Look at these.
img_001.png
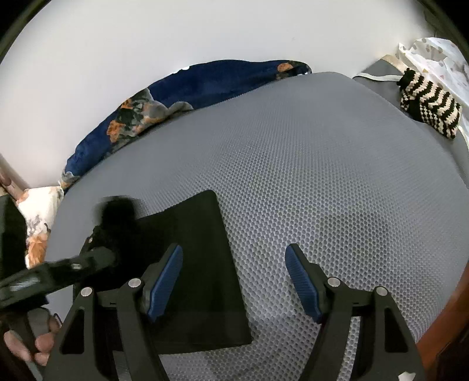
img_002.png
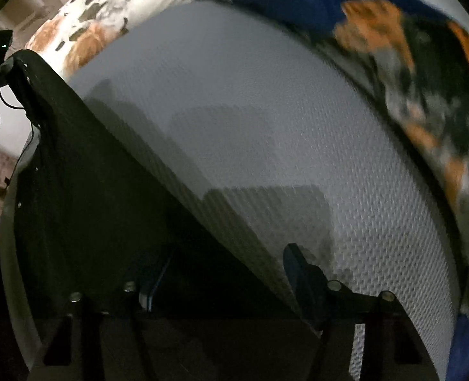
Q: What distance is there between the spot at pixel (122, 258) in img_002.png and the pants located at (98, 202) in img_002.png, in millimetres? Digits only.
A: 63
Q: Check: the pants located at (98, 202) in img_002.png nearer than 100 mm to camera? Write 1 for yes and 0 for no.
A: 0
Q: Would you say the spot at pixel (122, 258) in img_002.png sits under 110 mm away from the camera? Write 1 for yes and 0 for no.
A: 0
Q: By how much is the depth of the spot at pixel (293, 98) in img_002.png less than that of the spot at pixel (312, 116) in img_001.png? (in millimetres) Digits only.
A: 145
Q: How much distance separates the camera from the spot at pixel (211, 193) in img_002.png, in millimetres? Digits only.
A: 148
